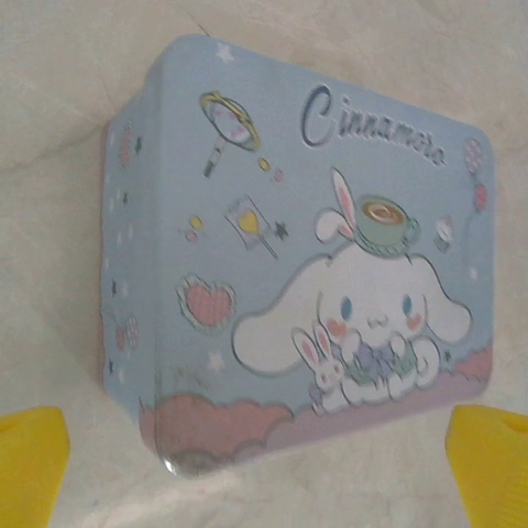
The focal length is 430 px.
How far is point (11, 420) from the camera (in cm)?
8.2
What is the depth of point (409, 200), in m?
0.176
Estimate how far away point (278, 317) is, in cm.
14.0
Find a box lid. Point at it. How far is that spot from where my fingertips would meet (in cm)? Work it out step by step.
Where the fingertips would meet: pixel (257, 428), depth: about 9.3 cm
Box lid: pixel (326, 253), depth: about 15.1 cm
Forward = object depth - fingertip depth = 15.1 - 9.3 = 5.8 cm
Right of the fingertips: about 2.5 cm
Down from the fingertips: about -3.9 cm
Total distance = sqrt(forward^2 + right^2 + down^2) = sqrt(5.8^2 + 2.5^2 + (-3.9)^2) = 7.4 cm
